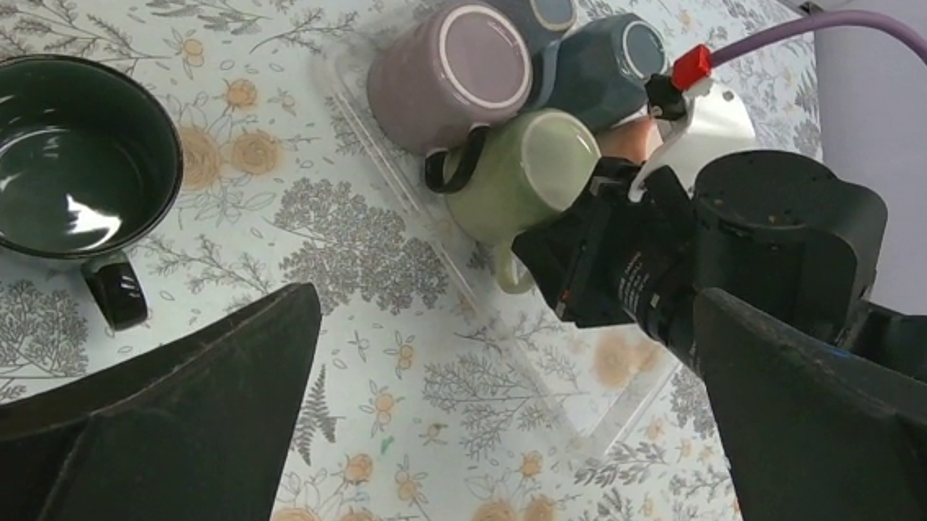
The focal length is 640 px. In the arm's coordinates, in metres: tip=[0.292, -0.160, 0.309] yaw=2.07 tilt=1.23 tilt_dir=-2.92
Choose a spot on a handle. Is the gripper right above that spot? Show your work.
Handle: at (110, 278)
Spot straight below the gripper: (205, 353)
Gap right in the image ≈ -0.060 m
Gap up in the image ≈ 0.027 m
Image right, in the arm's axes = (cos(yaw), sin(yaw)) = (cos(2.07), sin(2.07)) = (-0.479, 0.878)
Image up, in the arm's axes = (-sin(yaw), cos(yaw)) = (-0.878, -0.479)
Move = gap right * image right + gap up * image up = -0.060 * (-0.479, 0.878) + 0.027 * (-0.878, -0.479) = (0.005, -0.066) m
New position = tip + move = (0.292, -0.160) + (0.005, -0.066) = (0.297, -0.226) m
Length of the move = sqrt(0.005^2 + (-0.066)^2) = 0.066 m
Lined up (within 0.02 m)? 0.066 >= 0.02, so no
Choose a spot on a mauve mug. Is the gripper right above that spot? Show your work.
Mauve mug: at (452, 77)
Spot straight below the gripper: (205, 353)
Gap right in the image ≈ 0.101 m
Gap up in the image ≈ 0.168 m
Image right, in the arm's axes = (cos(yaw), sin(yaw)) = (cos(2.07), sin(2.07)) = (-0.479, 0.878)
Image up, in the arm's axes = (-sin(yaw), cos(yaw)) = (-0.878, -0.479)
Move = gap right * image right + gap up * image up = 0.101 * (-0.479, 0.878) + 0.168 * (-0.878, -0.479) = (-0.196, 0.008) m
New position = tip + move = (0.292, -0.160) + (-0.196, 0.008) = (0.096, -0.152) m
Length of the move = sqrt((-0.196)^2 + 0.008^2) = 0.196 m
Lined up (within 0.02 m)? 0.196 >= 0.02, so no
